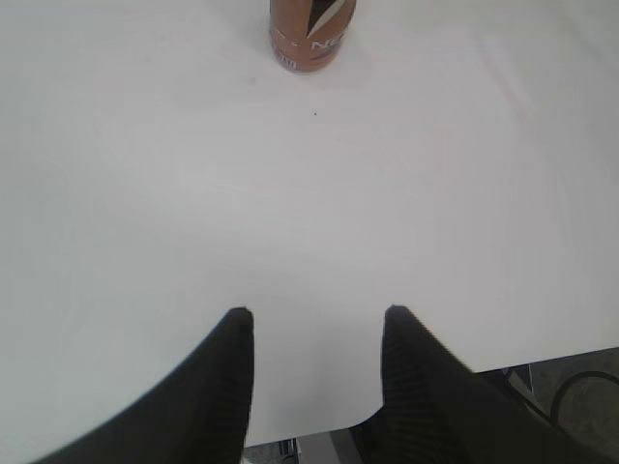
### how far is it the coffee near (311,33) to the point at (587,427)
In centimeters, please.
148.0 cm

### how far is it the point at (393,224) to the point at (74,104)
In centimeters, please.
26.5 cm

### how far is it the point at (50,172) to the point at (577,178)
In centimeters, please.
42.5 cm

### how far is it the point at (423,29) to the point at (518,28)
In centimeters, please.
8.3 cm

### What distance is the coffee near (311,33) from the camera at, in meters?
0.308 m

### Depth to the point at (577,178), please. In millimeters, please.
406 mm

